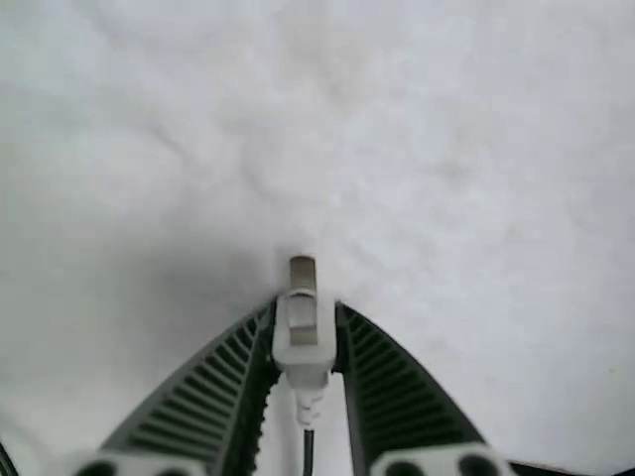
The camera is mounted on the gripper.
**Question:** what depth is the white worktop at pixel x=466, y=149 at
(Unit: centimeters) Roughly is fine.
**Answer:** Approx. 9 cm.

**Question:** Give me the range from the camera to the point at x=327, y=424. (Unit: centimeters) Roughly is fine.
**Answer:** Approx. 16 cm.

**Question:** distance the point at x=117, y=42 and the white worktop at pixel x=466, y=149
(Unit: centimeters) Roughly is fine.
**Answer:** Approx. 6 cm.

